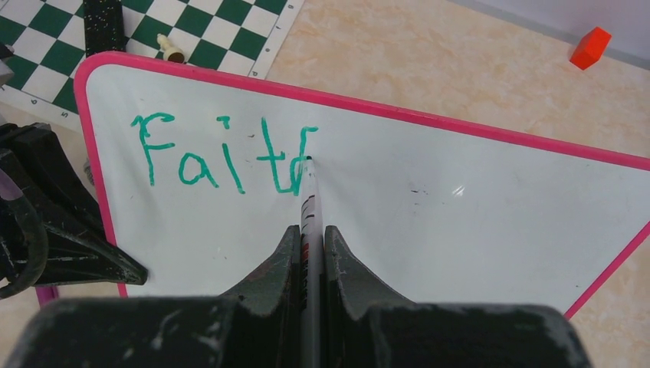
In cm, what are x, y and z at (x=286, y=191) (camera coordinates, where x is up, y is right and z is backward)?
(-0.3, -2.4, -20.3)

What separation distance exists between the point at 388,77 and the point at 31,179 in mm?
376

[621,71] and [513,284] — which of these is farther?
[621,71]

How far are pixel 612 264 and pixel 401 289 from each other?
140mm

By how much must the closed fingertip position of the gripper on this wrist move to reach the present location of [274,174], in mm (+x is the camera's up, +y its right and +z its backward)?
(27, -26, -48)

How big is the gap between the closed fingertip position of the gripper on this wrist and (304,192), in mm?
50

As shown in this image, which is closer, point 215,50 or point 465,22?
point 215,50

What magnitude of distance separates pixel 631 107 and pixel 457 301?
45.0 cm

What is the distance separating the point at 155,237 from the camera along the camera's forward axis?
230mm

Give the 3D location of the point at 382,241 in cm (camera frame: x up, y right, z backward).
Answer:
(-3.7, 3.8, -21.9)

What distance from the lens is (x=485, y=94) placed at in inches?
17.42

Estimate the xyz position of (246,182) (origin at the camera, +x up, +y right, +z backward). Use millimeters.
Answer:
(2, -48, -202)

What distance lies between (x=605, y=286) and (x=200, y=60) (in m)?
0.569

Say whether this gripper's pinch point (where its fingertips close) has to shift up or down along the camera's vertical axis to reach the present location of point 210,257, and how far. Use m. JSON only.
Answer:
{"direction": "down", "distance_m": 0.031}

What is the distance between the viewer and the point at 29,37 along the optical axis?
387 millimetres

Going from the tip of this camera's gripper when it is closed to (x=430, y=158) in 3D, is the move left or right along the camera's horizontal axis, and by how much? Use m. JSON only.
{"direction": "right", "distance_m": 0.063}

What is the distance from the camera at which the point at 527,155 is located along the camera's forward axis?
0.594 ft

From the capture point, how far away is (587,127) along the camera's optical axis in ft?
1.476

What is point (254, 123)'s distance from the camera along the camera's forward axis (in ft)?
0.595

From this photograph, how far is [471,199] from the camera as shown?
0.198m

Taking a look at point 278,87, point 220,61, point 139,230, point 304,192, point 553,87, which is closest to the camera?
point 278,87

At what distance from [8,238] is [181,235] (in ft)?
0.345

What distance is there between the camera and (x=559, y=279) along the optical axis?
229 mm

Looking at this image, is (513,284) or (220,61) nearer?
(513,284)

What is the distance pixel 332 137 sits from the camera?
0.600ft

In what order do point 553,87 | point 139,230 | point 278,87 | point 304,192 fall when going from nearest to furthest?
point 278,87 < point 304,192 < point 139,230 < point 553,87

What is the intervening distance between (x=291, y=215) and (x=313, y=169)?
1.50 inches
